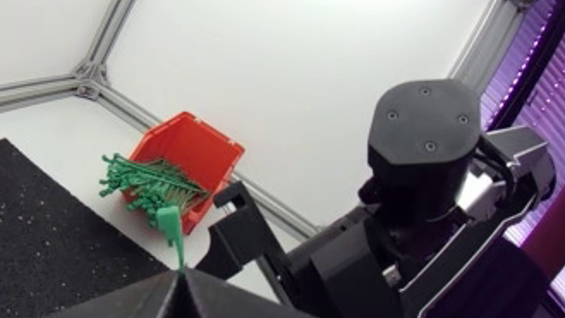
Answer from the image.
Can you tell how far the red box seen at (194, 159) is from the camera, in centimeters? Reply in plain English.
It's about 75.2 cm away.
Can you tell how far pixel (59, 186) is from the camera, in centimeters? Reply in plain English.
It's about 50.0 cm away.
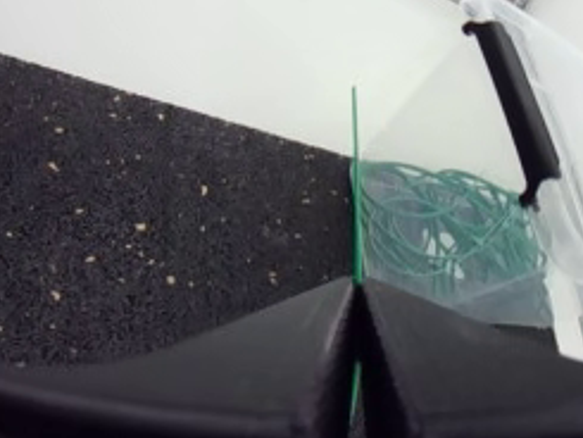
Can you tell how far pixel (360, 113) is from the camera, in centimeters? Reply in plain English.
It's about 48.7 cm away.
Can you tell how far pixel (36, 74) is from the camera, in centimeters? Reply in plain English.
It's about 31.6 cm away.
